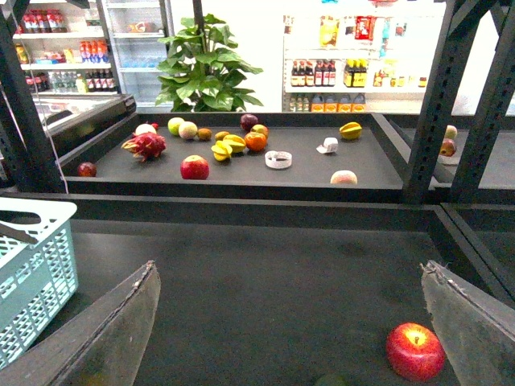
> Ignoring left and right, is the basket at [38, 273] up or down from the dragon fruit at [147, 145] in the picture?
(A) up
(B) down
(B) down
> which way does the red apple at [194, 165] need to move to get to the basket at [38, 273]? left or right?
(A) right
(B) left
(B) left
> Is the dragon fruit at [147, 145] wider than 7 in in width?
(A) No
(B) Yes
(A) No
> Image-space vertical direction needed to move the red apple onto the basket at [38, 273]: up or down?
(A) down
(B) up
(A) down
> Is the basket at [38, 273] farther from or closer to the camera than the dragon fruit at [147, 145]? State which.
(A) farther
(B) closer
(B) closer
> Is the red apple farther from the camera or closer to it than the basket at [38, 273]?
(A) farther
(B) closer
(A) farther
